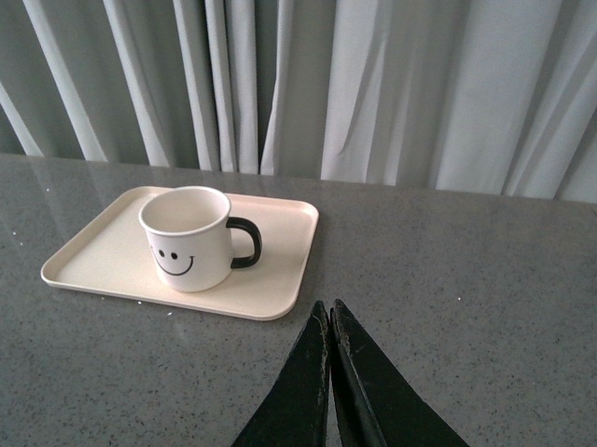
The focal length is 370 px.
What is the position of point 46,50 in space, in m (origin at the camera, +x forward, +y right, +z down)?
(0.591, -0.406, -0.286)

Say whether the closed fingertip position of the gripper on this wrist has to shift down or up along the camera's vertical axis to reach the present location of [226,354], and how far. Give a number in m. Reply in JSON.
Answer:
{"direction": "down", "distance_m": 0.097}

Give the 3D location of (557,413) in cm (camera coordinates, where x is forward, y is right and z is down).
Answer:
(30.2, 21.2, 15.2)

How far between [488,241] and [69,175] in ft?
2.27

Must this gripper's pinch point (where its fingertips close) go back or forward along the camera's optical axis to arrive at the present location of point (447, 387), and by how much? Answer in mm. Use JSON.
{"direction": "forward", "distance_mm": 221}

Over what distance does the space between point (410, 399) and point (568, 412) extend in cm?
33.5

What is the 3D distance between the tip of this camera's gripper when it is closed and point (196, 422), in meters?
0.25

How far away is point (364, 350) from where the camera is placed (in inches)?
3.04

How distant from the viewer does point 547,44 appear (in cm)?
43.9

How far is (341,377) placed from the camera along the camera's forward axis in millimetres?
81

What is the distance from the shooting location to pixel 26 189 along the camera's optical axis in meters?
0.61

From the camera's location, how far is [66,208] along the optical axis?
1.850 ft

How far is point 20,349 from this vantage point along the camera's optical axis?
35.2cm

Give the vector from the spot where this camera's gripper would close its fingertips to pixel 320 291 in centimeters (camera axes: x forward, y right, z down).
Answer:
(31.6, 1.6, 4.9)

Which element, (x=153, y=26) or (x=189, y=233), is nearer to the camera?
(x=189, y=233)

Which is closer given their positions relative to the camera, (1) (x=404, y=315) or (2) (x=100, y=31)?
(1) (x=404, y=315)

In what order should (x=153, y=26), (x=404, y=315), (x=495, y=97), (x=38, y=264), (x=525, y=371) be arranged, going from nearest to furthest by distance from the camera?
1. (x=525, y=371)
2. (x=404, y=315)
3. (x=38, y=264)
4. (x=495, y=97)
5. (x=153, y=26)

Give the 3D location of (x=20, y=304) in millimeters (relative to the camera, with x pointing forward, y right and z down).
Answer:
(400, -302, 84)

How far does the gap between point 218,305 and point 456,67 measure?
442 millimetres

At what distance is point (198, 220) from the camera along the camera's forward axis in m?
0.44

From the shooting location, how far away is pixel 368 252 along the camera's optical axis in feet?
1.55

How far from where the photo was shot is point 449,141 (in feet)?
1.84

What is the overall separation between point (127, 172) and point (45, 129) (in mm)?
216

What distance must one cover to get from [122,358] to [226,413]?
118 millimetres

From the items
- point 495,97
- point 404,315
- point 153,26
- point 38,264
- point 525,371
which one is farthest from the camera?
point 153,26

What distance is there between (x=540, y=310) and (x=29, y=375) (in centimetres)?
50.6

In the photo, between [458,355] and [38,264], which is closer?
[458,355]
